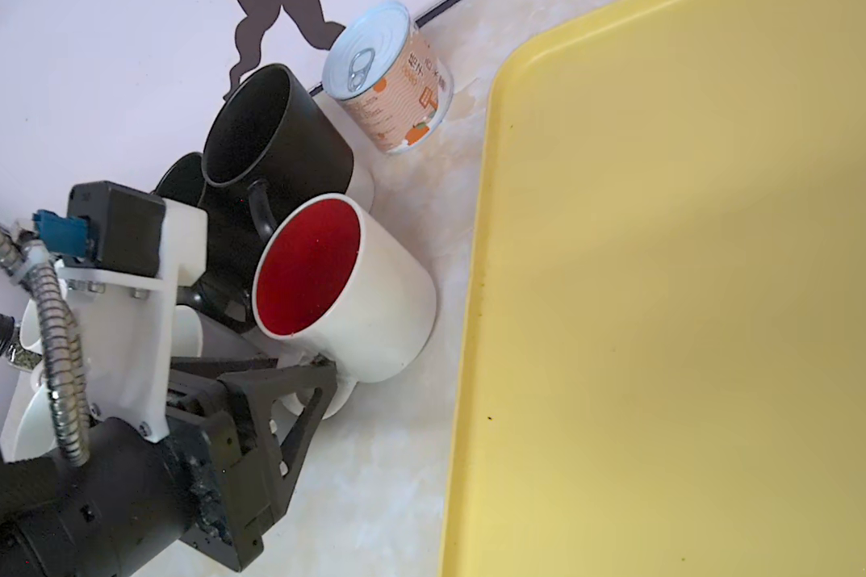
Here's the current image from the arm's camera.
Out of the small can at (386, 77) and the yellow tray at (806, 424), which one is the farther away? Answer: small can
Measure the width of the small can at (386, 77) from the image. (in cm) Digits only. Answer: 9.2
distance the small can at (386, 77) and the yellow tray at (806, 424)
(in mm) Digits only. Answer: 288
